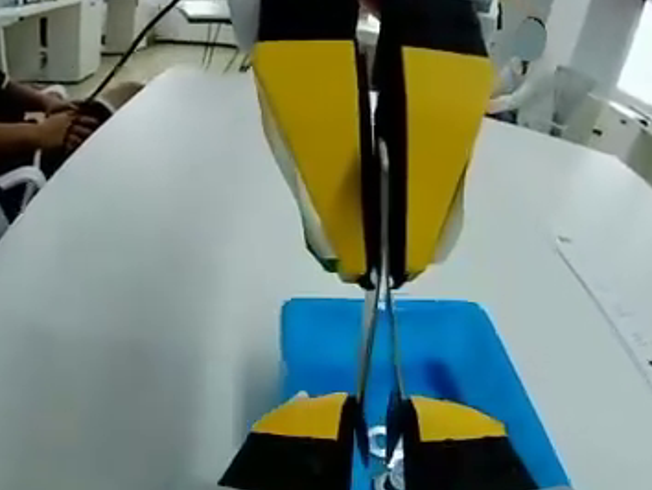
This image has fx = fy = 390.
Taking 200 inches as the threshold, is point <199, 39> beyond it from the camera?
no
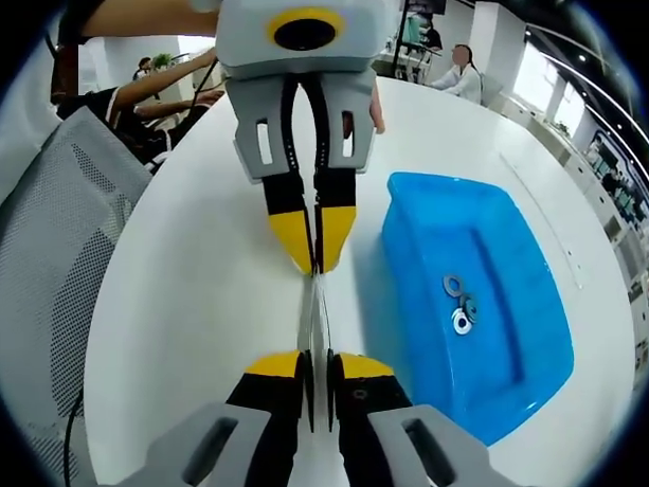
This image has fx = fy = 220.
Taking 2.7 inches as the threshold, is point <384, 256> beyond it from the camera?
yes
